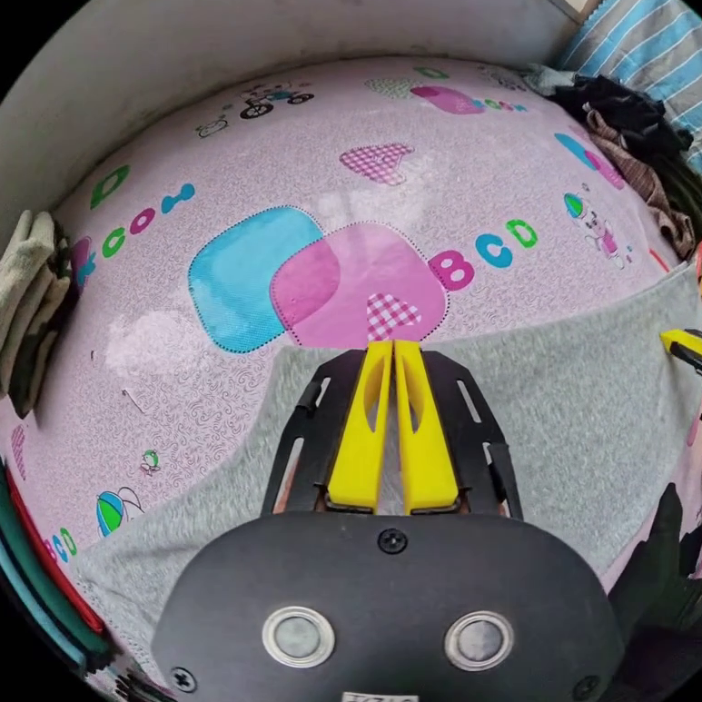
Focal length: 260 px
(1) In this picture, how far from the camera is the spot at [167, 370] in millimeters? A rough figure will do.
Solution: 219
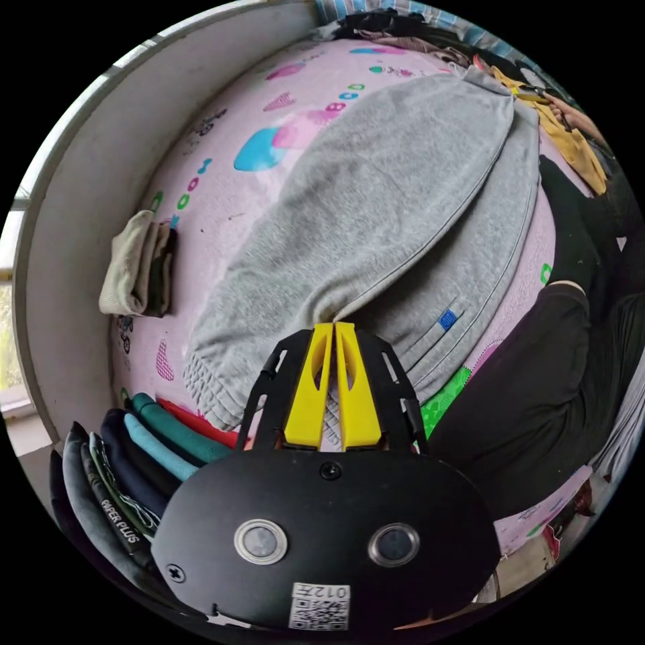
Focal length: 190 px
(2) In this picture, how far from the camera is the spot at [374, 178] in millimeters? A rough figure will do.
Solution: 218
